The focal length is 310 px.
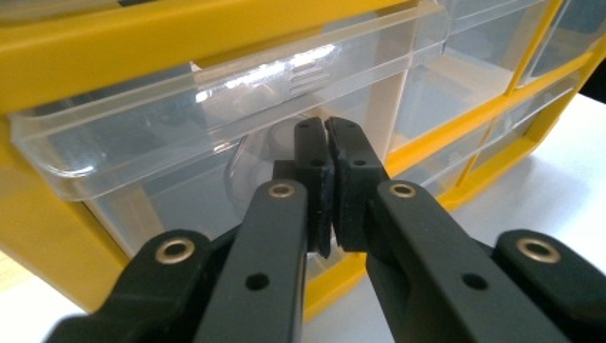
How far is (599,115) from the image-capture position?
40.2 centimetres

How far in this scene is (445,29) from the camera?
0.118m

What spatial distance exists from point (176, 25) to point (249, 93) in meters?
0.030

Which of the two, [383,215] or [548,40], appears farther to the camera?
[548,40]

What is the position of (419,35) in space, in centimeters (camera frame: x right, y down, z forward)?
(4.3, -5.1, 11.4)

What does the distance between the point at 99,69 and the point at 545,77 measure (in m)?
0.289

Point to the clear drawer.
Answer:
(216, 107)

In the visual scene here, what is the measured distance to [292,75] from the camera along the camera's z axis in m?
0.096

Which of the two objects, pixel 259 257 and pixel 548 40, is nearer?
pixel 259 257

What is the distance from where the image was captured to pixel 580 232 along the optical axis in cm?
27.5

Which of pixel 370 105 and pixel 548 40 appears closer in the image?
pixel 370 105

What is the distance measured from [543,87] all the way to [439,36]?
182mm

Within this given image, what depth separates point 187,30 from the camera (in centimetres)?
6.6

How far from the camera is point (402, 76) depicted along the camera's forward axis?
0.131m

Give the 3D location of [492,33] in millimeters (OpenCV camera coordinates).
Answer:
(97, -70, 157)

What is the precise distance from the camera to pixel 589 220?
0.284 m

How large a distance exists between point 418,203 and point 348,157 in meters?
0.025

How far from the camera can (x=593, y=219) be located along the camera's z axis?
0.285 m
